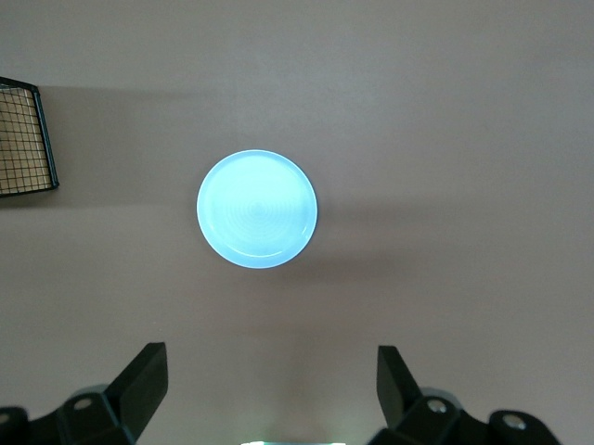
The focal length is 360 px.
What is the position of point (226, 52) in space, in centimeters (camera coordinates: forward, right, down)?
(51.4, -10.4, -24.7)

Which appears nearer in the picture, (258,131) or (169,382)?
(258,131)

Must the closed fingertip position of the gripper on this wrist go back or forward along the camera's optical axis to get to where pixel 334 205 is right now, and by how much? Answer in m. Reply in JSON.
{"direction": "forward", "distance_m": 0.390}

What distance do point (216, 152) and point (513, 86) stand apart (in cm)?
44.2

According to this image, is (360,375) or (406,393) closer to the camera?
(406,393)

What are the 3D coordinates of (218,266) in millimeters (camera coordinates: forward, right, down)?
(583, -131, 69)

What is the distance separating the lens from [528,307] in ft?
1.883

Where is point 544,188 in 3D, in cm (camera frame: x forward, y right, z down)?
(53.5, 36.8, -5.3)

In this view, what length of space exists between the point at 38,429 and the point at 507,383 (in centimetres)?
69.1

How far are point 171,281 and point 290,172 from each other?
26.7 centimetres

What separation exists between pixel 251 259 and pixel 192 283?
11.2 centimetres

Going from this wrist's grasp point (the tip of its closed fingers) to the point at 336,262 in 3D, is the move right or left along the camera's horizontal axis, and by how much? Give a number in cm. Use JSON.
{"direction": "right", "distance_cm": 7.0}

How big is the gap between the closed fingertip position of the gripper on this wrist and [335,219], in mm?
406

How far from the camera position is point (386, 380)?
0.432 ft

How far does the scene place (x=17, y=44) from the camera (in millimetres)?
524

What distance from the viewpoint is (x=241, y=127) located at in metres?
0.536

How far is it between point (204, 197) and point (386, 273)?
0.309 metres

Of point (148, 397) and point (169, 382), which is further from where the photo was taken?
point (169, 382)

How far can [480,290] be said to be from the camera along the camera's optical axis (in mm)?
572

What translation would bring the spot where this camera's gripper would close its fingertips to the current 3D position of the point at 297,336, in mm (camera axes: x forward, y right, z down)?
(437, 8, 130)

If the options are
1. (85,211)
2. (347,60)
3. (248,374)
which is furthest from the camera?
(248,374)

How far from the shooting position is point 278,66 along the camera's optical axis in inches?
20.29

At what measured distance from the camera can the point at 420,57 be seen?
19.88 inches

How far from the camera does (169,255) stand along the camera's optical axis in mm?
583

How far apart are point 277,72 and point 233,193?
18.9cm

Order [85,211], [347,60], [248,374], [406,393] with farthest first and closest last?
[248,374] > [85,211] > [347,60] > [406,393]

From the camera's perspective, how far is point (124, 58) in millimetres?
522
